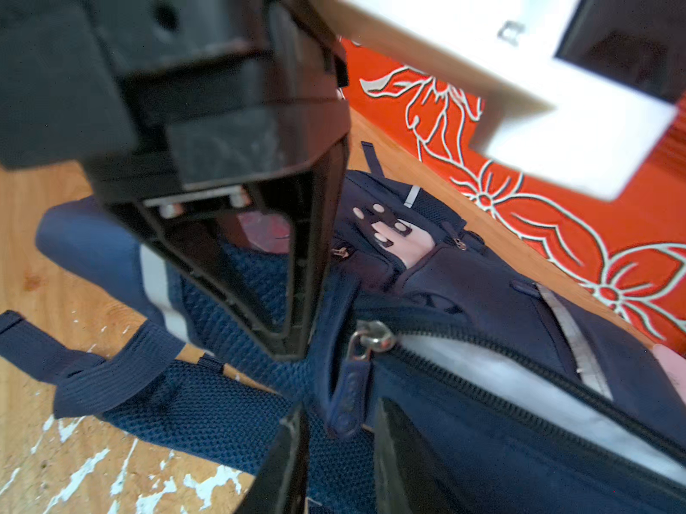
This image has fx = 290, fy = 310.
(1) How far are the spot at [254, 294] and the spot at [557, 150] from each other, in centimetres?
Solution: around 10.0 centimetres
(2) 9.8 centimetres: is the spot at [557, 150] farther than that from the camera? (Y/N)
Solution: N
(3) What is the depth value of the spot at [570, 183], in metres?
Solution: around 0.068 metres
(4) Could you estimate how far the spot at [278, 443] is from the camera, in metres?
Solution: around 0.075 metres
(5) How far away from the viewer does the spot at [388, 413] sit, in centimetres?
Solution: around 8.4 centimetres
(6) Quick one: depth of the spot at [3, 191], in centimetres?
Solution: around 31.0 centimetres
